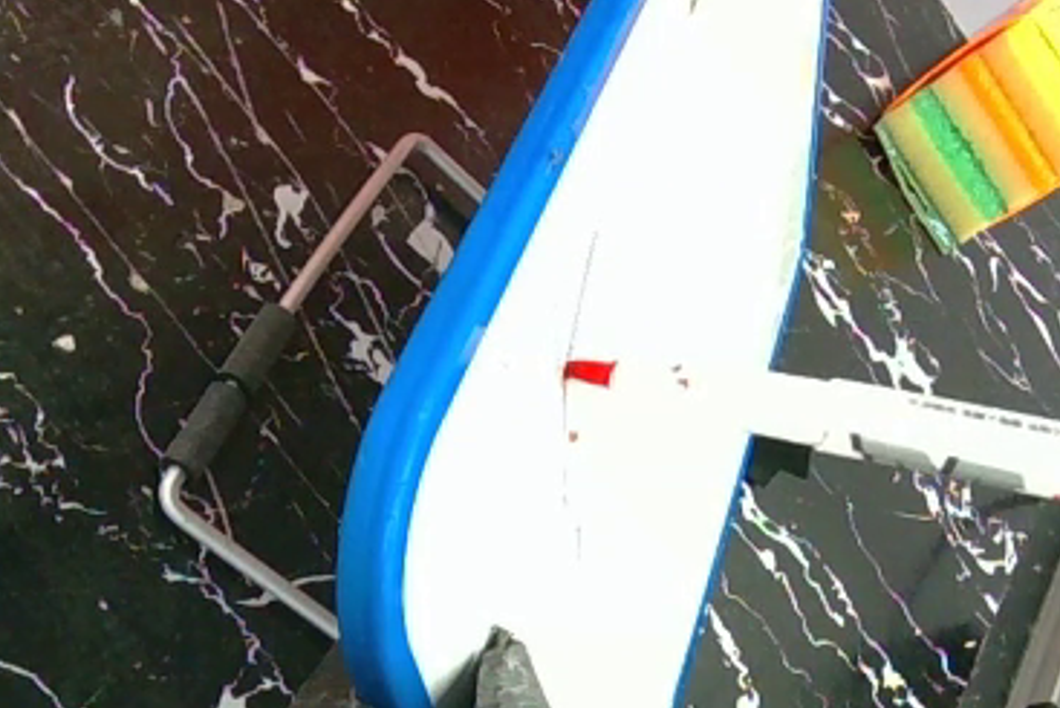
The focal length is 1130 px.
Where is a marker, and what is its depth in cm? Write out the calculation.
Location: (986, 446)
Edge pixels: (948, 479), (964, 402)
Span in the image = √((964 - 948)² + (479 - 402)²) = 79 px
True span ≈ 1.0 cm
Distance = focal length × true span / span in the image = 1130 × 1.0 / 79 = 14.3 cm
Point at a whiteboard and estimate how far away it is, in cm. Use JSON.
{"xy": [518, 504], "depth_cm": 14.3}
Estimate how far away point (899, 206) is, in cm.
51.2
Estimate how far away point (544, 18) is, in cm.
40.4
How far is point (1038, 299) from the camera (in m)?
0.566
